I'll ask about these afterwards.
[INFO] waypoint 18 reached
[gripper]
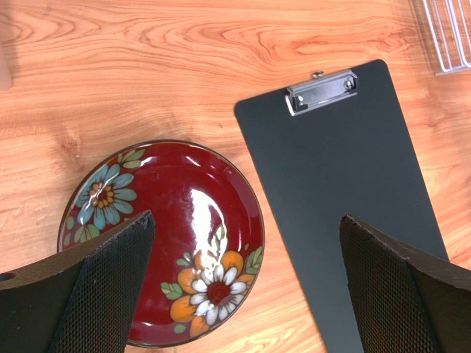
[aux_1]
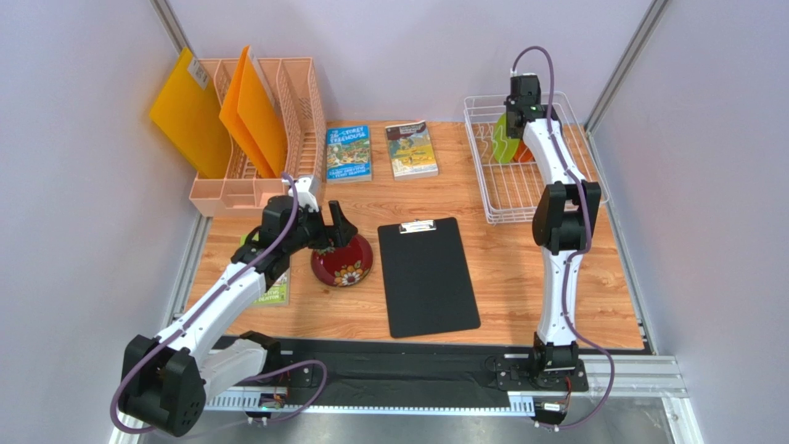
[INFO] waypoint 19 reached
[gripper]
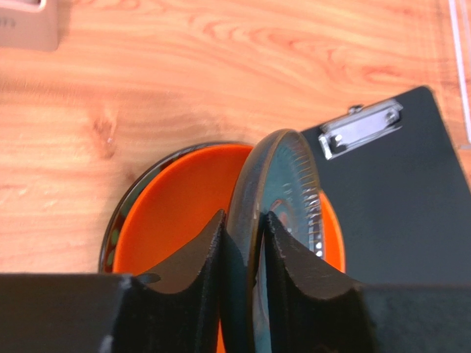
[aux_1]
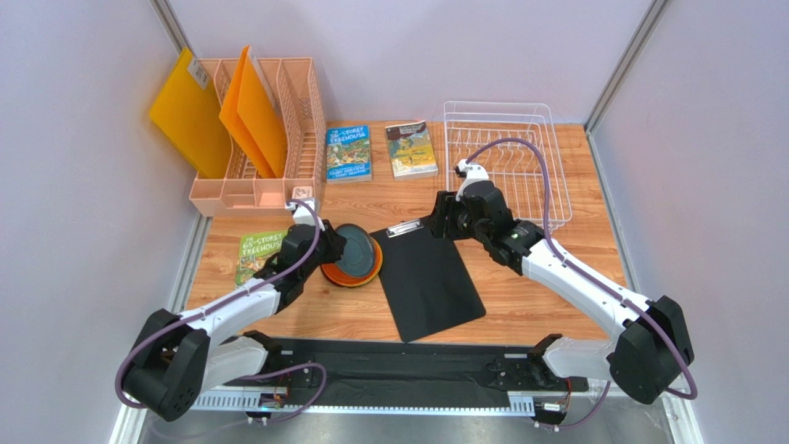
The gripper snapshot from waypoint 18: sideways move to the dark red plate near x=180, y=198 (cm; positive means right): -5.5
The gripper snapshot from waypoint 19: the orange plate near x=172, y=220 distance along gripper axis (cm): 2.2
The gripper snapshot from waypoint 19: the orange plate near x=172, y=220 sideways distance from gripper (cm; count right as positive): -4.5
